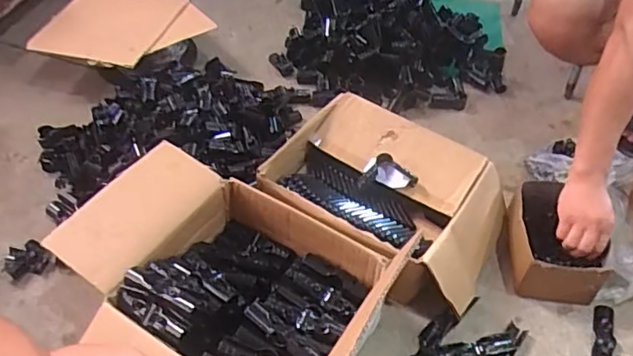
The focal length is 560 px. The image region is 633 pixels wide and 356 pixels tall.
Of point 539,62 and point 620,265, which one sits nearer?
point 620,265

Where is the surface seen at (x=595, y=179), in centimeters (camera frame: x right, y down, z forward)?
(47.0, 0.3, 94.4)

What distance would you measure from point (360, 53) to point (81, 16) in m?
0.629

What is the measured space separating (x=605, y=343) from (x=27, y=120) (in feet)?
3.901

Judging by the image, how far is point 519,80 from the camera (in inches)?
56.65

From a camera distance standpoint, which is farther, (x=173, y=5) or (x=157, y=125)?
(x=173, y=5)

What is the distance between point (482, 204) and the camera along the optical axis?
96.2 centimetres

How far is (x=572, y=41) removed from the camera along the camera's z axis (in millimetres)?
1051

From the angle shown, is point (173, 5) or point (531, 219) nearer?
point (531, 219)

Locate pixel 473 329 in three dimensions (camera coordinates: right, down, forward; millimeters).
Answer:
(256, 247, 910)

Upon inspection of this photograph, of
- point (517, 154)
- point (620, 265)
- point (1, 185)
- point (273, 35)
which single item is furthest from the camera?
point (273, 35)

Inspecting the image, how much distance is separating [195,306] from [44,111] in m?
0.688

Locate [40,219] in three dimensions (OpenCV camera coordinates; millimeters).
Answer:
(-504, 75, 1020)

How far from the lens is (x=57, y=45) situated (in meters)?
1.188

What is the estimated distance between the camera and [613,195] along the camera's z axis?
106.9 cm

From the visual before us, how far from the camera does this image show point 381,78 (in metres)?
1.283

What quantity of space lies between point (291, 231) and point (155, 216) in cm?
22.1

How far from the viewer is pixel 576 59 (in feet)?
3.524

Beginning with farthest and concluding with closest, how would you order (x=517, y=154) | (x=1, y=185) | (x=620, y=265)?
(x=517, y=154) → (x=1, y=185) → (x=620, y=265)

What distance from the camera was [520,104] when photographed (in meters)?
1.325

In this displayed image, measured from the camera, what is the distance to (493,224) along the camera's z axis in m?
1.000

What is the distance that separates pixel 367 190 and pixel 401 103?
0.328m

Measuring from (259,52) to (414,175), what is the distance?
0.590m
